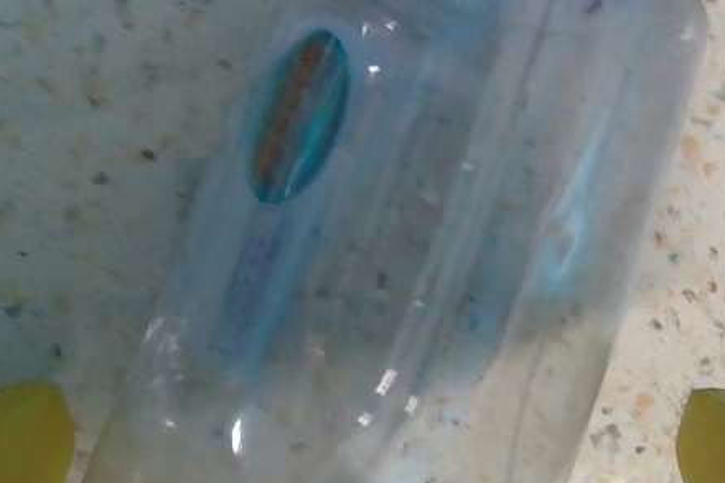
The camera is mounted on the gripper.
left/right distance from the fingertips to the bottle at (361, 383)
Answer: 0.2 cm to the left
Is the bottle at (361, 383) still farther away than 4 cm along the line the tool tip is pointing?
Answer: no
